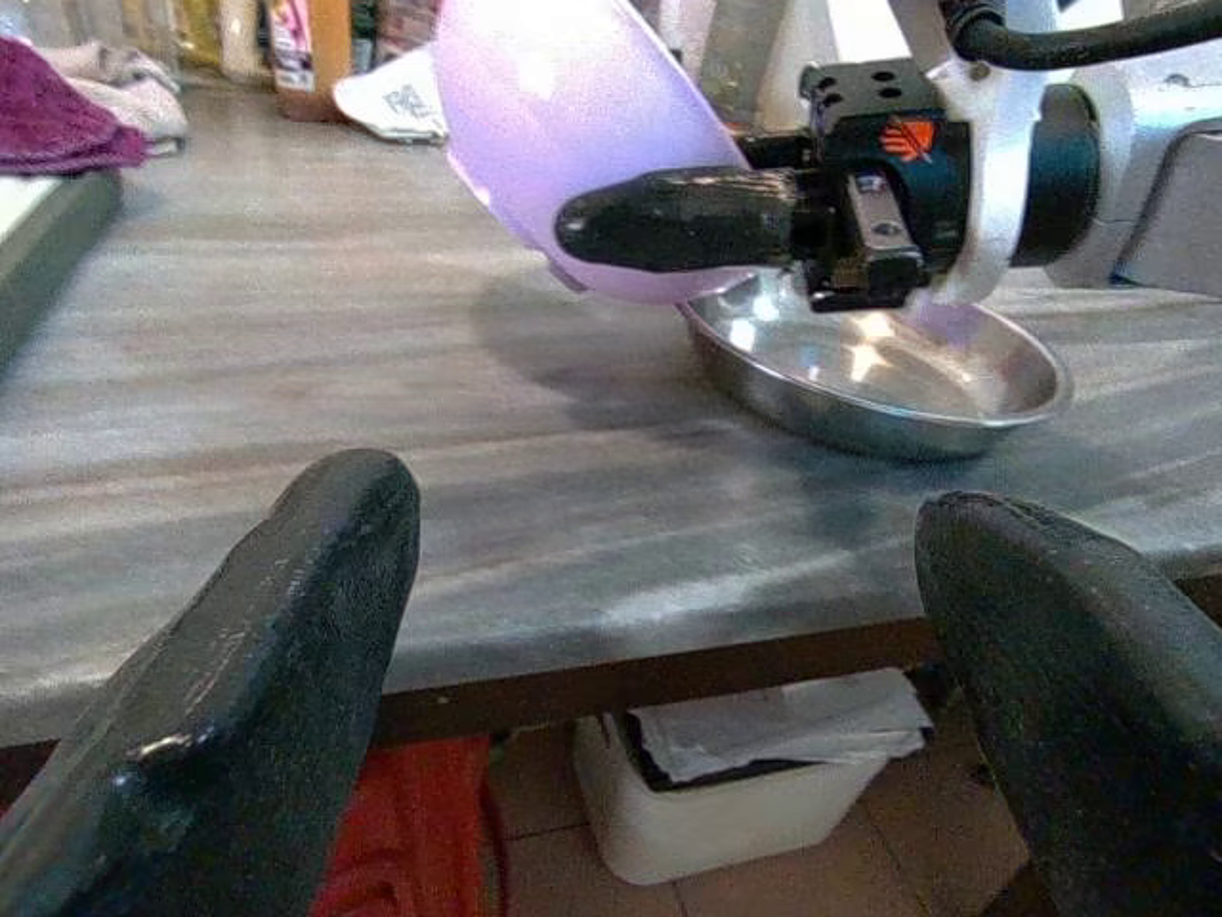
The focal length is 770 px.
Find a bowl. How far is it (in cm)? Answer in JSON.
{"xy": [923, 381], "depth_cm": 32.6}
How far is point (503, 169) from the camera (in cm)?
21.8
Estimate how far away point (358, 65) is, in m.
0.582
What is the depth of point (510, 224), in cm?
23.5
